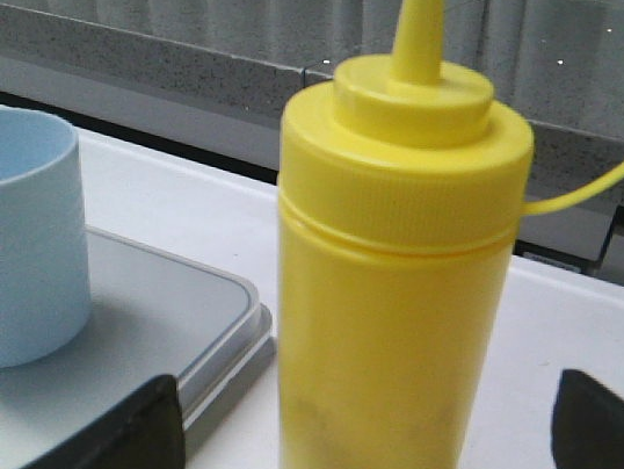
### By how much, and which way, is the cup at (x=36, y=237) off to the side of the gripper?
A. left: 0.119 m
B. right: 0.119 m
A

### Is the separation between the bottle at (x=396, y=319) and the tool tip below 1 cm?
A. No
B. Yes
A

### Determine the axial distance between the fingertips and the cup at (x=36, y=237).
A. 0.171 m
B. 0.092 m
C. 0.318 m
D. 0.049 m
B

